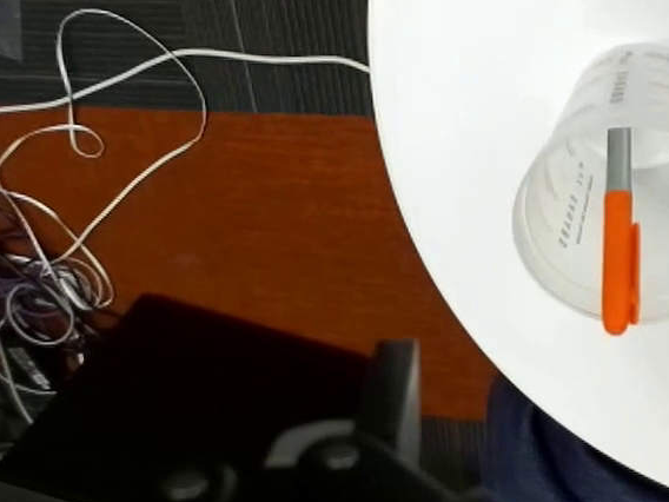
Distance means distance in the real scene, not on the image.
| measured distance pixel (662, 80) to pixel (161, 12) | 103.0cm. |
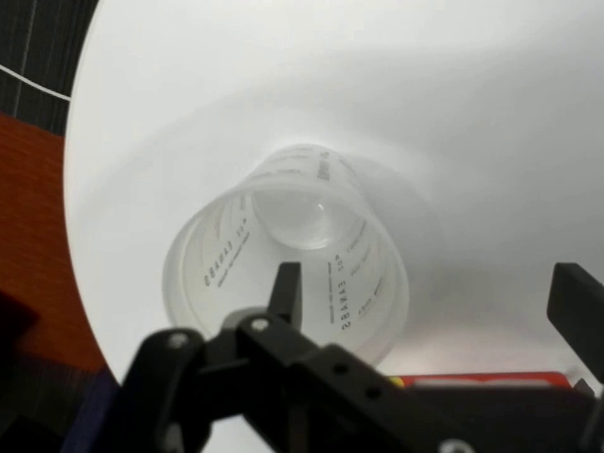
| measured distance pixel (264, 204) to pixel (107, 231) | 10.1cm. |
